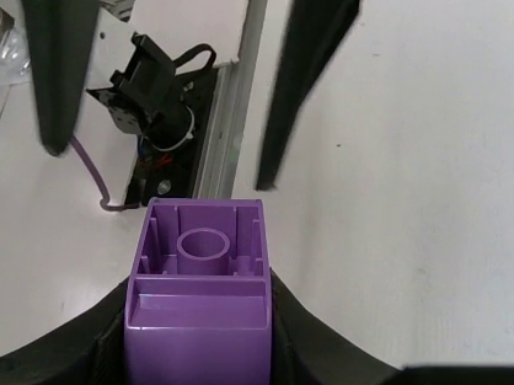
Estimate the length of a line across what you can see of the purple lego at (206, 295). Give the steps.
Physical span ≈ 3.1 cm
Edge pixels: (128, 294), (269, 297)
Apparent span = sqrt((269 - 128)^2 + (297 - 294)^2) = 141 px
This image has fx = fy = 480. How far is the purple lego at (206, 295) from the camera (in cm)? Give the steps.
Distance = focal length * physical span / apparent span = 480 * 3.1 / 141 = 10.6 cm
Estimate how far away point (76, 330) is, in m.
0.095
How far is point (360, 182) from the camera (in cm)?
47.1
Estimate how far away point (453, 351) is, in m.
0.373
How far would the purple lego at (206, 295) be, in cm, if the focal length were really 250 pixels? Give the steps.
Distance = focal length * physical span / apparent span = 250 * 3.1 / 141 = 5.5 cm
